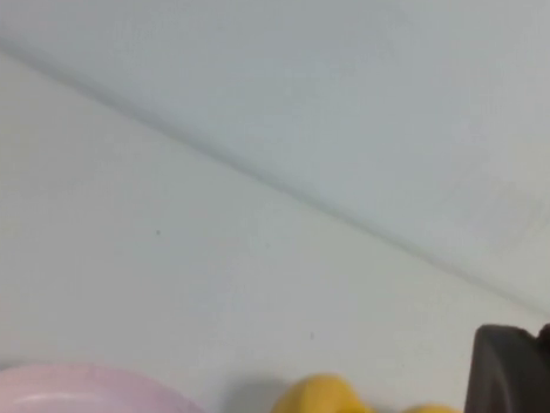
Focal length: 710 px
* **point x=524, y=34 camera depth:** 73 cm.
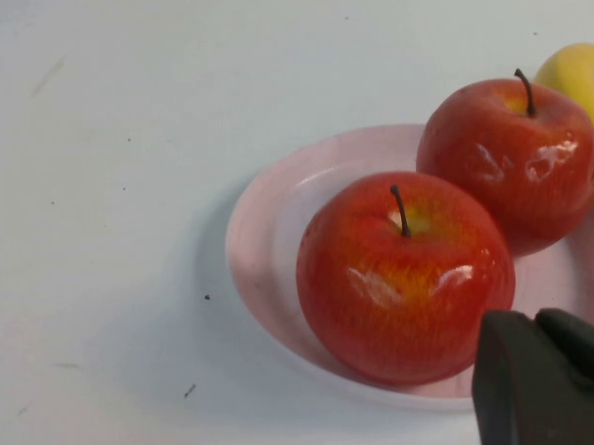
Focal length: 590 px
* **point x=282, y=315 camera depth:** 26 cm.
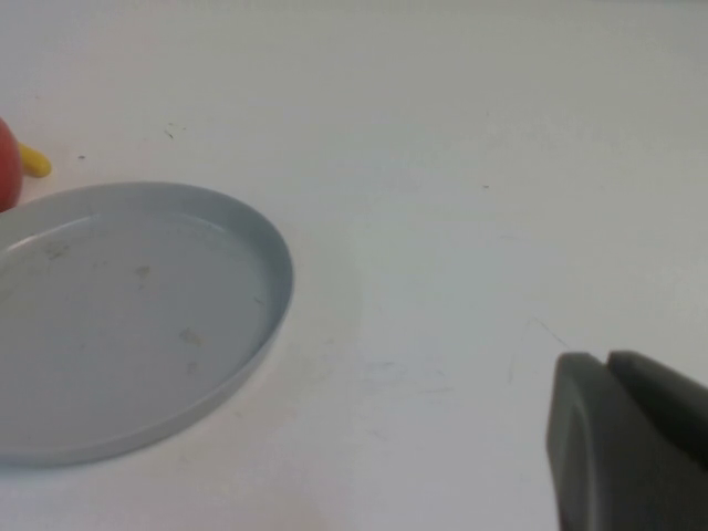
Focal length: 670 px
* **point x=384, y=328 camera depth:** 33 cm.
